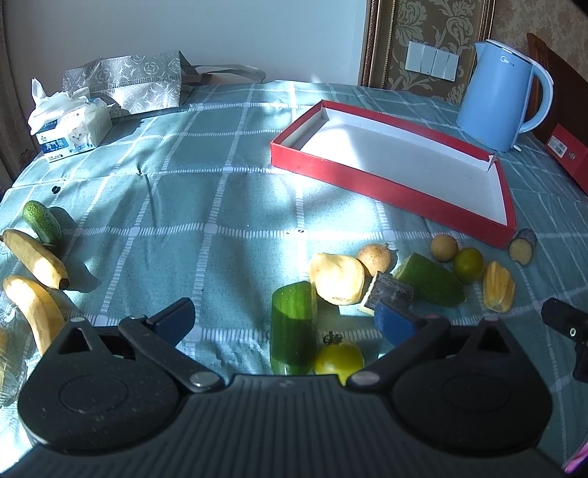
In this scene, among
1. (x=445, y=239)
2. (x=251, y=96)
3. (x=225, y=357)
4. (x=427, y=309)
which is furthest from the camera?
(x=251, y=96)

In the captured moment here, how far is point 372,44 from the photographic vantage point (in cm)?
55.6

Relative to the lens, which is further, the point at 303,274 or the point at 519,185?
the point at 519,185

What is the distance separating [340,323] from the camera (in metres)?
0.203

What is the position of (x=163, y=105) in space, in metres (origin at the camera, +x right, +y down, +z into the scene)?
(-0.234, -0.245, 0.449)

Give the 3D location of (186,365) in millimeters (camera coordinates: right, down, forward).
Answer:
(-27, 36, 65)

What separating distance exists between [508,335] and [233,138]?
0.399 meters

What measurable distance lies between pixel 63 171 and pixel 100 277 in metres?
0.273

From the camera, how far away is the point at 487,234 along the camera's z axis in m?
0.251

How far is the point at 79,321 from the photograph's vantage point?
74 millimetres

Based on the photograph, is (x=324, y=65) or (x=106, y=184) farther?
(x=324, y=65)

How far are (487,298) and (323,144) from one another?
292 millimetres

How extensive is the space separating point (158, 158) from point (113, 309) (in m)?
0.233

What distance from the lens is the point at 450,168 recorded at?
35.4 centimetres

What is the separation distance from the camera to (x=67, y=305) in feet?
0.639

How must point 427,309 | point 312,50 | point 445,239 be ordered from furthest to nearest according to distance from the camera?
point 312,50 → point 445,239 → point 427,309

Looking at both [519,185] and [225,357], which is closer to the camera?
[225,357]

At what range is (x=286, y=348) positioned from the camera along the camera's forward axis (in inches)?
6.30

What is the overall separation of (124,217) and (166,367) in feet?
0.867

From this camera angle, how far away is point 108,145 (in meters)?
0.392

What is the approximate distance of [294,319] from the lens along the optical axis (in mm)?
172

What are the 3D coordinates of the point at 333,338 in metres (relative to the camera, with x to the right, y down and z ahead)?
(0.034, 0.074, 0.182)

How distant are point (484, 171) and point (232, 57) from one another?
66.6cm
